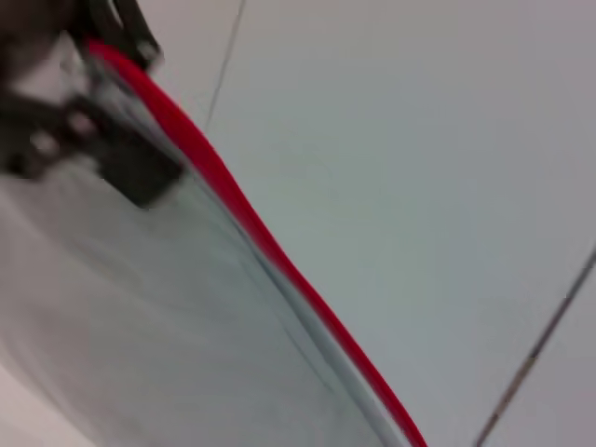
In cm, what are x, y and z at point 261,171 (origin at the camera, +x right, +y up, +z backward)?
(-3.8, 4.7, -49.9)

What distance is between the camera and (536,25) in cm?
30.5

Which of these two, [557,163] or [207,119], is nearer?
[557,163]

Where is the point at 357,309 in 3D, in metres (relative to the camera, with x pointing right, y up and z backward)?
(0.039, -0.062, -0.414)

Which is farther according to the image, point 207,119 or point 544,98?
point 207,119

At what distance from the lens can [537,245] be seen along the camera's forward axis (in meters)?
0.310

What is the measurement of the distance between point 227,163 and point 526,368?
328mm

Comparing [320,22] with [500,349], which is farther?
[320,22]

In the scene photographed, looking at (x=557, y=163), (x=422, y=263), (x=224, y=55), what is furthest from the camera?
(x=224, y=55)

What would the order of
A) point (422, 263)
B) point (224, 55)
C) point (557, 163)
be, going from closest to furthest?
1. point (557, 163)
2. point (422, 263)
3. point (224, 55)

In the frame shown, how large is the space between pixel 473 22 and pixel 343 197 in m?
0.149

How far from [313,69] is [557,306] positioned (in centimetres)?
25.0

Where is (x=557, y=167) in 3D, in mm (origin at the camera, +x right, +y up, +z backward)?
(133, 30, -300)

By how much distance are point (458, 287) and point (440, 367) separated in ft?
0.178

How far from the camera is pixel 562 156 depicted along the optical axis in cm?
29.8

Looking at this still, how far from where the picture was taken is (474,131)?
1.099 ft

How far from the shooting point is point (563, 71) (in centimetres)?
29.6

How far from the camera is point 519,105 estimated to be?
31.4cm

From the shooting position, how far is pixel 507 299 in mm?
323

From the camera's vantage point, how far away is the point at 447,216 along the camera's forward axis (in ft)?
1.154

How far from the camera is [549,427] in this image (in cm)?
31.0

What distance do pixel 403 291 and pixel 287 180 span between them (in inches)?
5.78

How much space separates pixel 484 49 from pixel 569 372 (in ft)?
0.606
